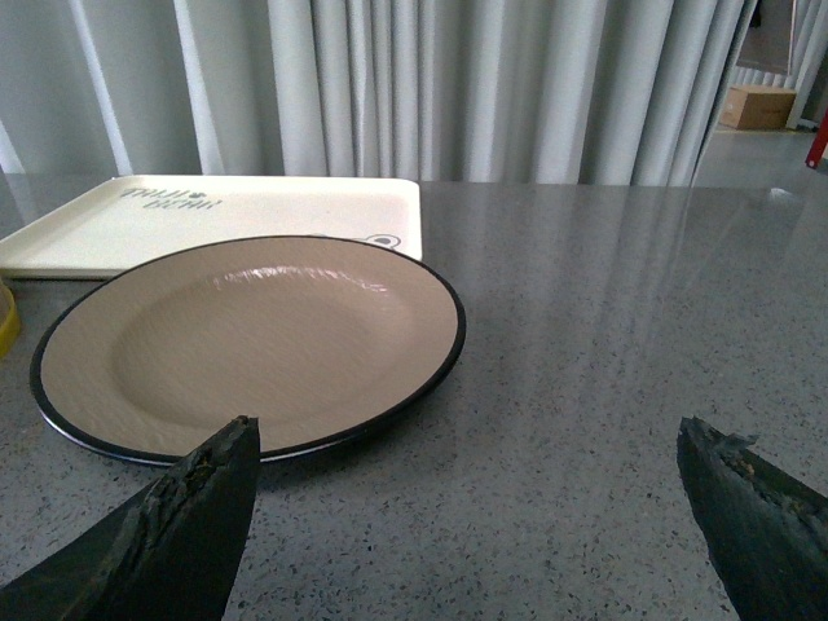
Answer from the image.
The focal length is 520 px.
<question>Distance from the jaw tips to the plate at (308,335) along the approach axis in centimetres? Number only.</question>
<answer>19.9</answer>
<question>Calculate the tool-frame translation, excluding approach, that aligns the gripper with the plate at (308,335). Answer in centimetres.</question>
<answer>left by 7.5; down by 10.3</answer>
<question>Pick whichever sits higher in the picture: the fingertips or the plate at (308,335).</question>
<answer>the plate at (308,335)</answer>
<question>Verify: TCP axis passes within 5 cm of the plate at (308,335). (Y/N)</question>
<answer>N</answer>
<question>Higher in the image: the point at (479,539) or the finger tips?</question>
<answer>the finger tips</answer>
